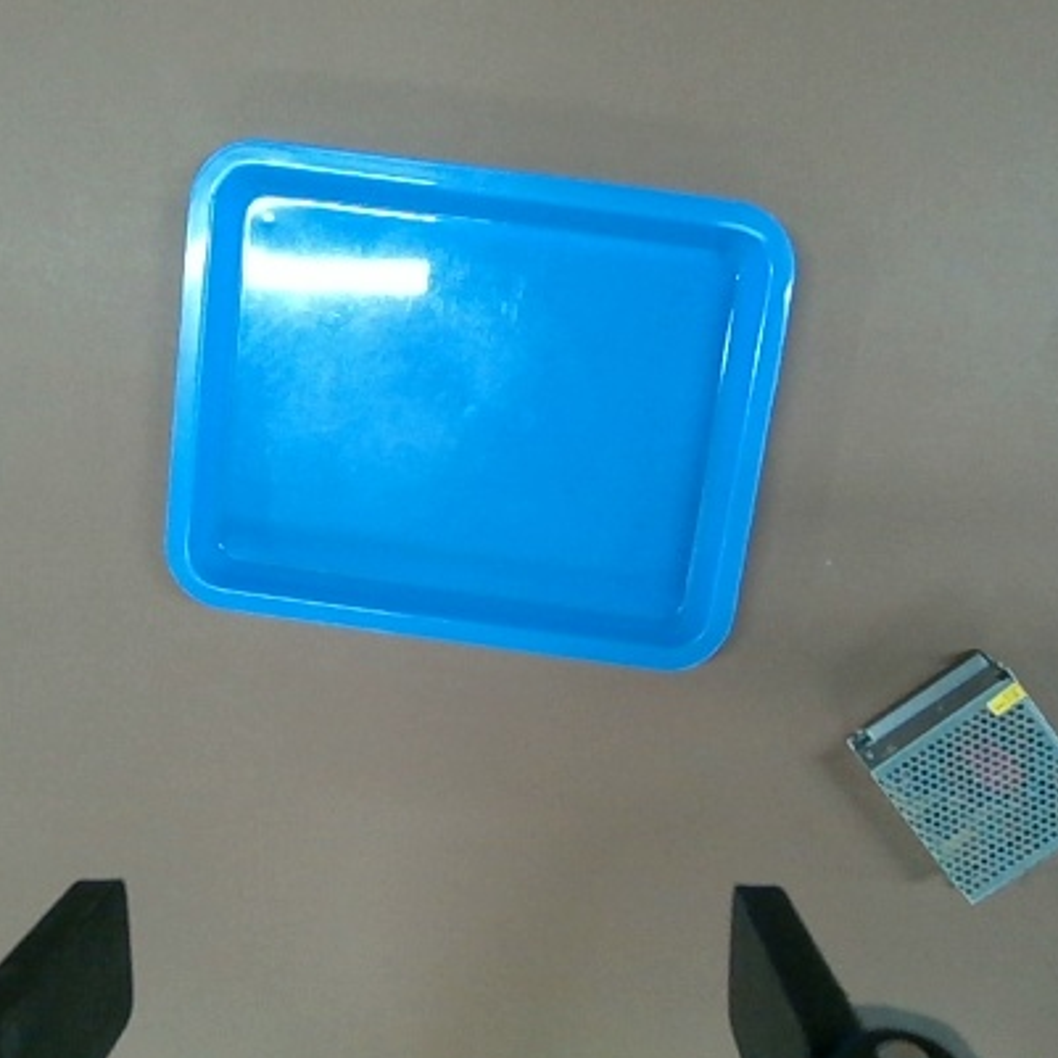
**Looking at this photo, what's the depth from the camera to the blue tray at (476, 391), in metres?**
Roughly 0.60 metres.

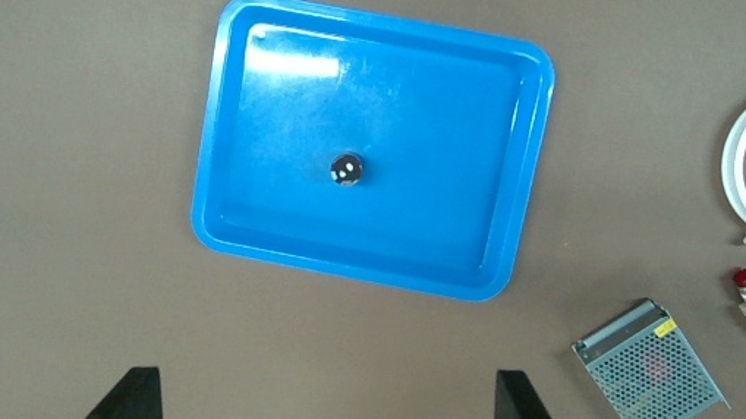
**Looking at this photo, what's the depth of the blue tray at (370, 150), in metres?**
Roughly 0.60 metres.

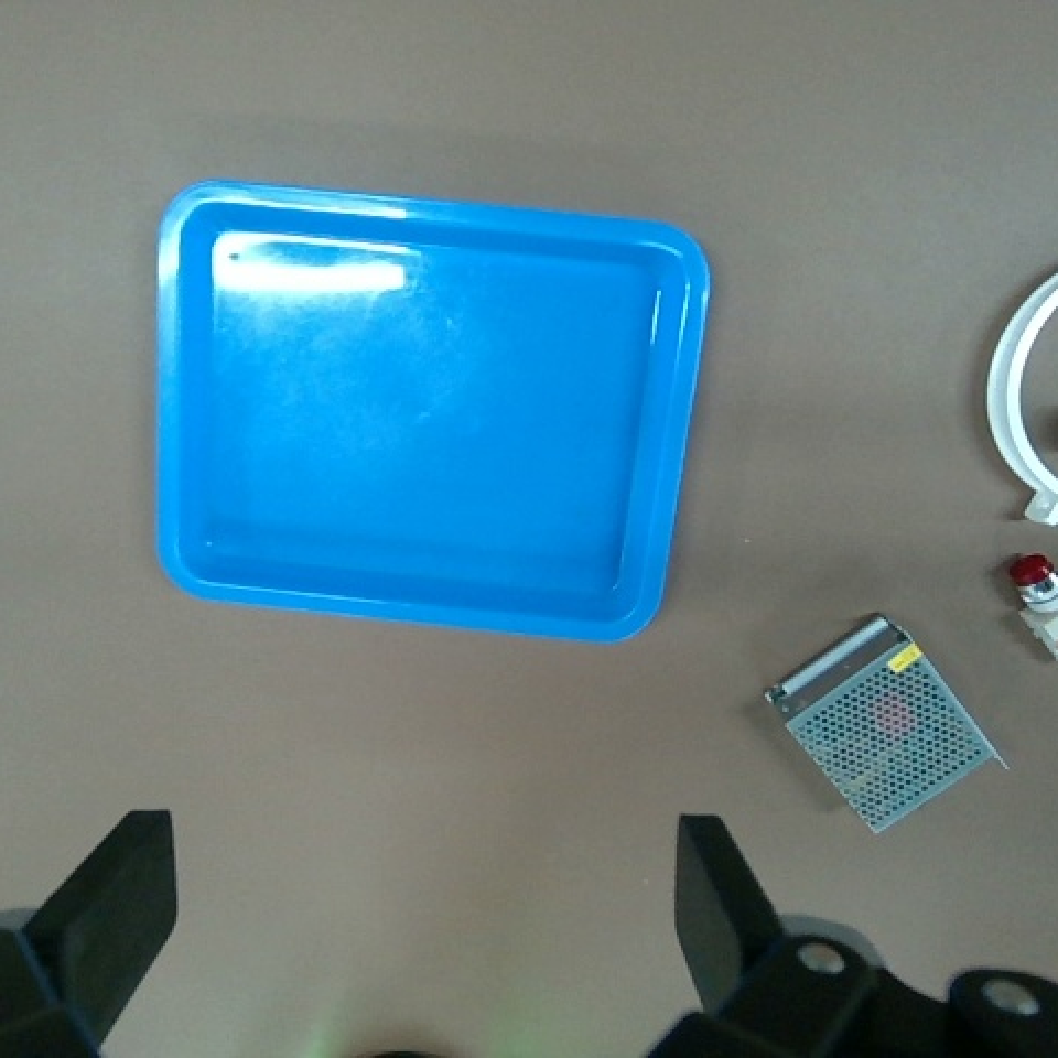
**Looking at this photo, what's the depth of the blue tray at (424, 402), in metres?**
Roughly 0.56 metres.

